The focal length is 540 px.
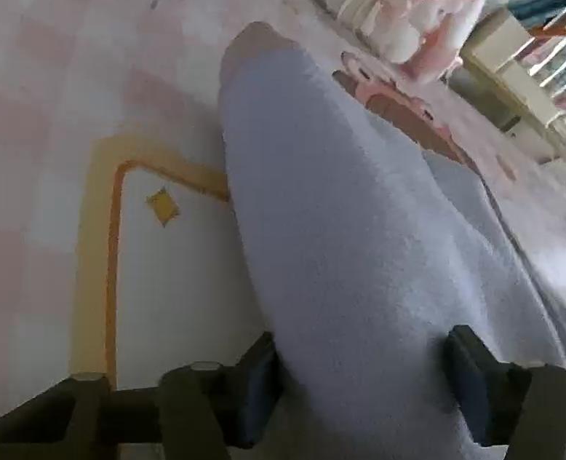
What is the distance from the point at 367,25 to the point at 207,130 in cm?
27.5

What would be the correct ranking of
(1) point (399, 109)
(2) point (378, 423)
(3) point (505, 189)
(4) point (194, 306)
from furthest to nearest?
(3) point (505, 189), (1) point (399, 109), (4) point (194, 306), (2) point (378, 423)

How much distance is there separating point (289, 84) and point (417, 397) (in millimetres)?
110

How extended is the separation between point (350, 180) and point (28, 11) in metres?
0.157

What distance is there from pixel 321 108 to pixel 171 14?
0.483 ft

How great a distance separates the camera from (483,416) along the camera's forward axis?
97mm

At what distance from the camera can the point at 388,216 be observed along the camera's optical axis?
15.5 cm

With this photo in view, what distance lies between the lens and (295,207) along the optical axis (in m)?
0.157

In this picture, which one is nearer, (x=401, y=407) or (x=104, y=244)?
(x=401, y=407)

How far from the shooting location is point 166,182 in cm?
20.1

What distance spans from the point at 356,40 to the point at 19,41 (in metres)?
0.338

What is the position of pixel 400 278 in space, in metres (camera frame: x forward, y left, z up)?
(0.144, -0.031, -0.013)

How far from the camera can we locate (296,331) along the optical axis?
0.135m

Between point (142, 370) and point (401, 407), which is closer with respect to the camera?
point (401, 407)

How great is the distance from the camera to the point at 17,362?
0.410 feet

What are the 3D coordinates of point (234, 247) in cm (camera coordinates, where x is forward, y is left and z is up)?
(20.6, 1.8, -0.6)

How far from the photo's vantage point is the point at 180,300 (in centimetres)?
17.3

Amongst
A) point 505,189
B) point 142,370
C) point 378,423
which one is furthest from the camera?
point 505,189

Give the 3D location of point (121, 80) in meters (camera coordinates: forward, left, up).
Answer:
(0.217, 0.070, 0.062)

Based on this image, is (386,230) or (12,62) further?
(12,62)

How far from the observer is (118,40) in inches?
9.11

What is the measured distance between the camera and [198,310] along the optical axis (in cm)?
17.6
